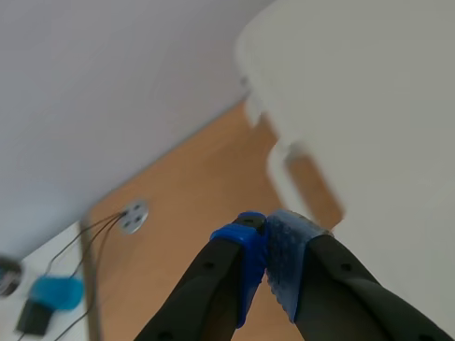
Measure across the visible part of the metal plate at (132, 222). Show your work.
Real size ≈ 7.5 cm
Opposite edges: (126, 233), (142, 200)
Size in the image = sqrt((142 - 126)^2 + (233 - 200)^2) = 37 px
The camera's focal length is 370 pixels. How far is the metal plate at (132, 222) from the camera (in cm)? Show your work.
Distance = focal length * real size / size in the image = 370 * 7.5 / 37 = 75.0 cm
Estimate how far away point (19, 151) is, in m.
0.674
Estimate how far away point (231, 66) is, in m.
0.687
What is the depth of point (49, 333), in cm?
72.6
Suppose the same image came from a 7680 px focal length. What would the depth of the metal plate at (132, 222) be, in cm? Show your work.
Distance = focal length * real size / size in the image = 7680 * 7.5 / 37 = 1556.8 cm
